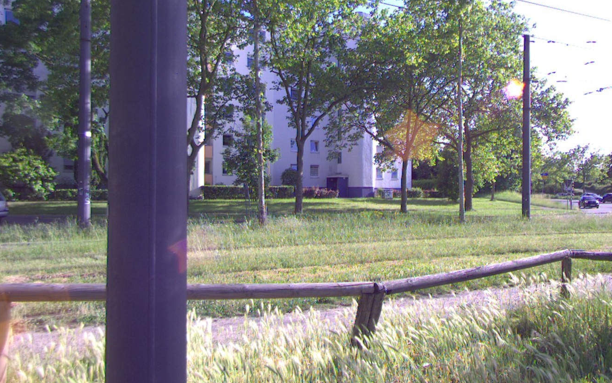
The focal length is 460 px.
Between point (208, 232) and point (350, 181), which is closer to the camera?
point (208, 232)

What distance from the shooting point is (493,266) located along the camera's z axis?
7472mm

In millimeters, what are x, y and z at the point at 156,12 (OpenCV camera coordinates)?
(-611, -703, 1887)

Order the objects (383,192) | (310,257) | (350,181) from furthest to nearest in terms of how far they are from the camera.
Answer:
1. (350,181)
2. (383,192)
3. (310,257)

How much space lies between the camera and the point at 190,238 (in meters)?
11.1

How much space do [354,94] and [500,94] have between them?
10.2 meters

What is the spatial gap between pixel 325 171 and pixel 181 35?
171 feet

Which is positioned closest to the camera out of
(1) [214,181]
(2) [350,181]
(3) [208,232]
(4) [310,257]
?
(4) [310,257]

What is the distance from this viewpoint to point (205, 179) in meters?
44.3

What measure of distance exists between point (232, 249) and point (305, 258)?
6.13 ft

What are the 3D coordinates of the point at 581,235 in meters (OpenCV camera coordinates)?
(8.27, 1.26, 13.29)

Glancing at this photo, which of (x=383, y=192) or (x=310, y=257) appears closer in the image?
(x=310, y=257)

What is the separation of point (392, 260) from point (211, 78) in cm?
1712

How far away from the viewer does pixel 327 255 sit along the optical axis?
350 inches

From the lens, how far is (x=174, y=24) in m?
1.96

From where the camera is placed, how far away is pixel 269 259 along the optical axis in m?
8.41

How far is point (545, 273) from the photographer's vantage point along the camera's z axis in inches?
290

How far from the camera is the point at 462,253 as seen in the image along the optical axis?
362 inches

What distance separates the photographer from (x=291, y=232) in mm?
12449

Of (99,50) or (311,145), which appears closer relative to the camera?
(99,50)

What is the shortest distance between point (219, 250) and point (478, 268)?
5.36m

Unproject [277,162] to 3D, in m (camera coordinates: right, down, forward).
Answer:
(-3.09, -3.08, 50.50)

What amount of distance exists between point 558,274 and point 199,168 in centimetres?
3700
